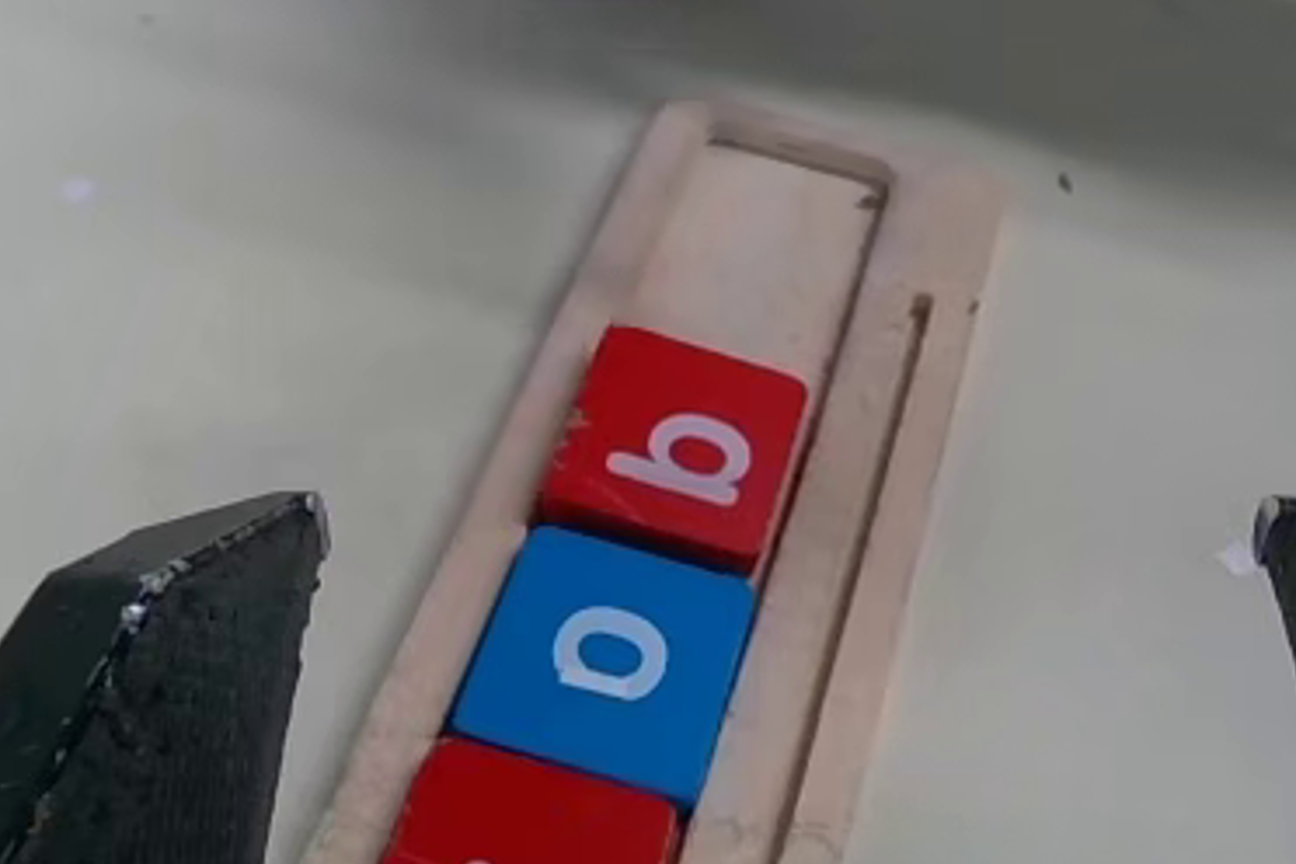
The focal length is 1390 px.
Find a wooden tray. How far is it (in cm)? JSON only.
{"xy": [900, 318], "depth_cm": 21.1}
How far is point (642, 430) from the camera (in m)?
0.19
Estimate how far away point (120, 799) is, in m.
0.07
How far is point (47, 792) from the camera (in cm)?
6.3
